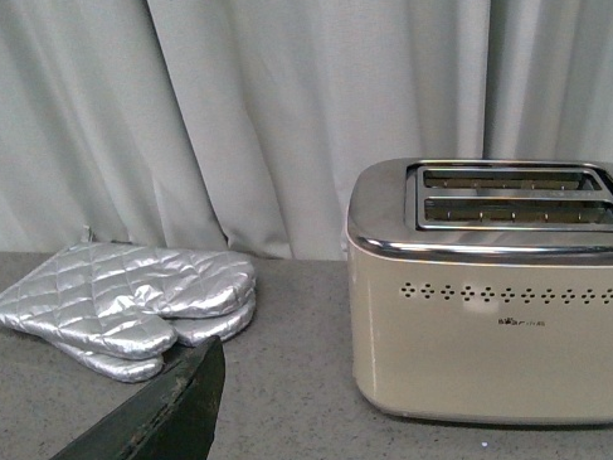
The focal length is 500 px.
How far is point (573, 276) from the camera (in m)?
0.326
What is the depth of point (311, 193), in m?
0.616
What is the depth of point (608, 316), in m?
0.343
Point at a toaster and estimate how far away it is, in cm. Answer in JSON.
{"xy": [511, 284], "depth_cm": 33.1}
